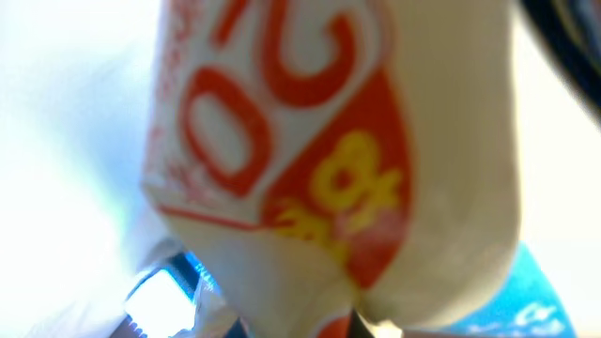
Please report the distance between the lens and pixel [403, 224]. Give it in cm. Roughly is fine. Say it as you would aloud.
Fifteen centimetres.

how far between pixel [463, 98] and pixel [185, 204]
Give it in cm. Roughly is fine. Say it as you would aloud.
Fifteen centimetres.

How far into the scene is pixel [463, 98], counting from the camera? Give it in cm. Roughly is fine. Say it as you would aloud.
Fourteen centimetres.

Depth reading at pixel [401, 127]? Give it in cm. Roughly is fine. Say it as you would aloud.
Fourteen centimetres.

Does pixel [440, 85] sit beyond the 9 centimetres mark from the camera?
Yes.

